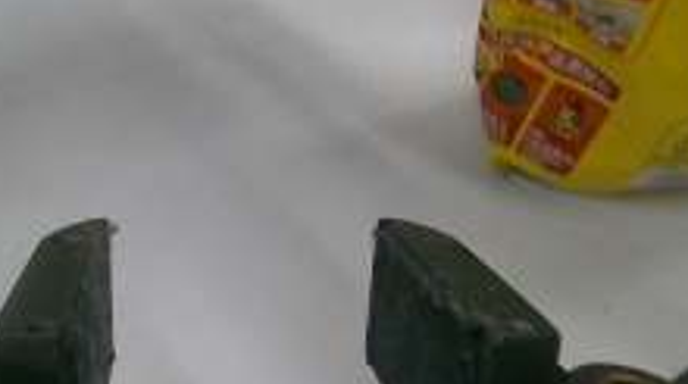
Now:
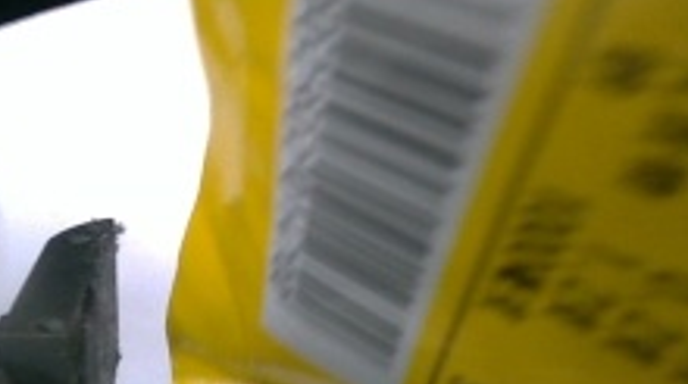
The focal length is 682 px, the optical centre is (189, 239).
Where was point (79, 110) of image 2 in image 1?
out of view
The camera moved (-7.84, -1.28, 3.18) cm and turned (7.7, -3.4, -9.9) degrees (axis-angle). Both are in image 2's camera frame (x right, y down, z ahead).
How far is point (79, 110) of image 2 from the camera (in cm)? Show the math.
Same point in image 1: out of view, so can't triangulate
Depth by eye ≈ 30.1 cm
